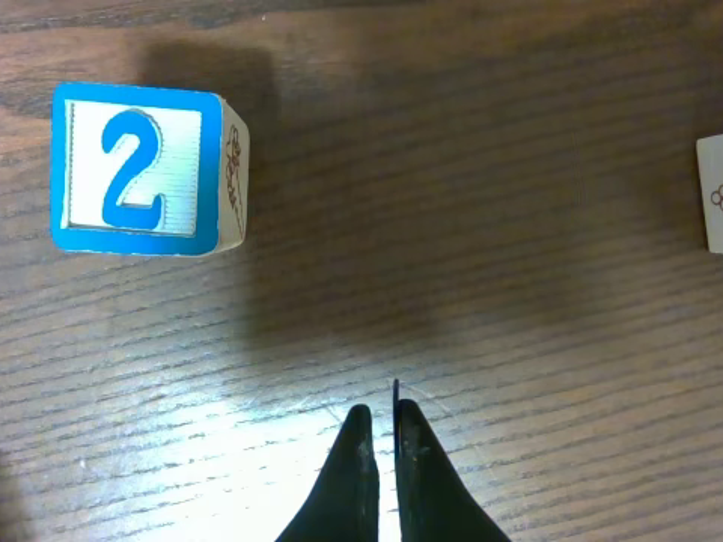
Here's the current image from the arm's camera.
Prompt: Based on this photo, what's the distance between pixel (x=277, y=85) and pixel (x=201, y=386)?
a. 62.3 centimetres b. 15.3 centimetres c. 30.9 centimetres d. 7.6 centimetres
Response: d. 7.6 centimetres

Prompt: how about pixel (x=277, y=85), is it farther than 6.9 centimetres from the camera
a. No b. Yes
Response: b. Yes

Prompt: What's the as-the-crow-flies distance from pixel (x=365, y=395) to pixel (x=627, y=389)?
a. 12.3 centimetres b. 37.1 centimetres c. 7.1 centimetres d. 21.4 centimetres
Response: c. 7.1 centimetres

